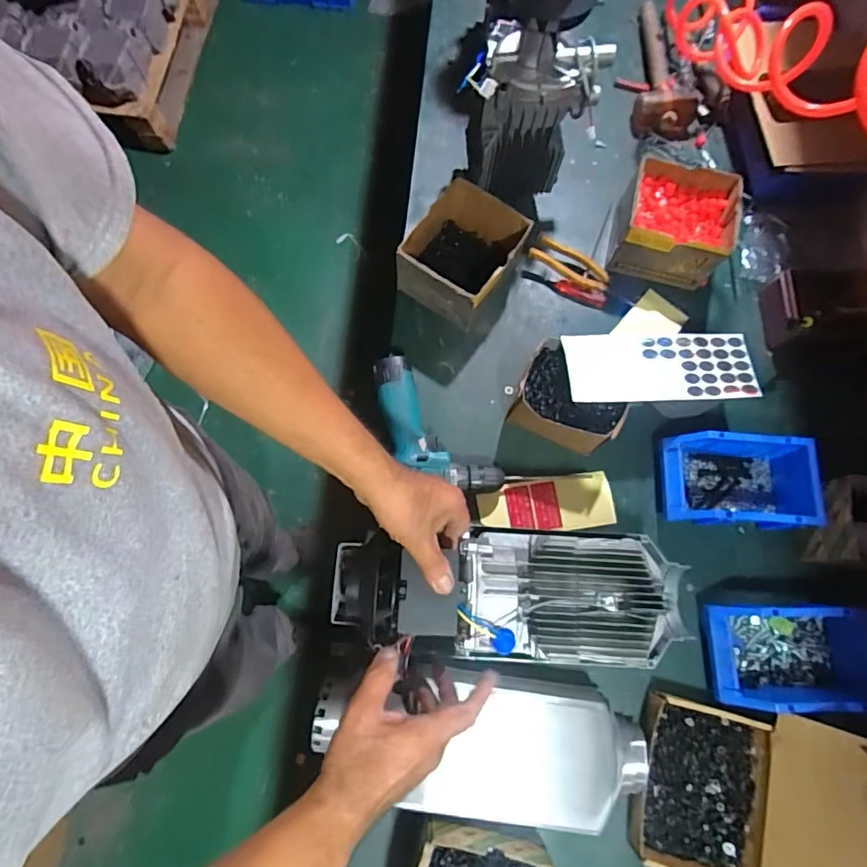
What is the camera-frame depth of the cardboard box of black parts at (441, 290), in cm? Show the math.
Opposite edges: (497, 198), (427, 309)
Actual span parallel to the image plane ≈ 19.1 cm
Span in the image = √((497 − 427)² + (309 − 198)²) = 131 px
Focal length ≈ 510 px
Depth = focal length × actual span / span in the image = 510 × 19.1 / 131 = 74.4 cm
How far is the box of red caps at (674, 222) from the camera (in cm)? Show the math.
Opposite edges: (616, 211), (737, 237)
Actual span parallel to the image plane ≈ 18.8 cm
Span in the image = √((737 − 616)² + (237 − 211)²) = 124 px
Depth = focal length × actual span / span in the image = 510 × 18.8 / 124 = 77.3 cm
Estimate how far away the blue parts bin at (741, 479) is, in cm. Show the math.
Opposite edges: (659, 474), (821, 485)
Actual span parallel to the image plane ≈ 22.0 cm
Span in the image = √((821 − 659)² + (485 − 474)²) = 162 px
Depth = focal length × actual span / span in the image = 510 × 22.0 / 162 = 69.3 cm
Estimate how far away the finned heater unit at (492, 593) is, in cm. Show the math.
Opposite edges: (331, 588), (679, 604)
Actual span parallel to the image plane ≈ 36.8 cm
Span in the image = √((679 − 331)² + (604 − 588)²) = 348 px
Depth = focal length × actual span / span in the image = 510 × 36.8 / 348 = 53.9 cm
